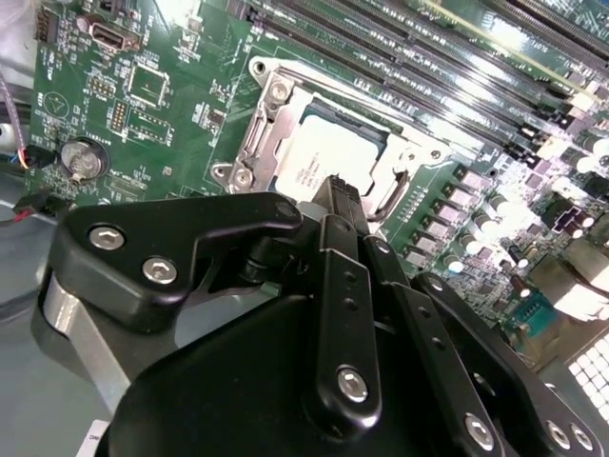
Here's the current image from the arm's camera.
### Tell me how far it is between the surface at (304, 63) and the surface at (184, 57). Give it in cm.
around 5.5 cm

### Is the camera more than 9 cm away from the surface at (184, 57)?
yes

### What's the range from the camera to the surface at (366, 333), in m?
around 0.078 m

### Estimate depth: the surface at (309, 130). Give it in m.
around 0.176 m

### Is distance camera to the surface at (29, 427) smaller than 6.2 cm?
no

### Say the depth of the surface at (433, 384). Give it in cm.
around 7.2 cm

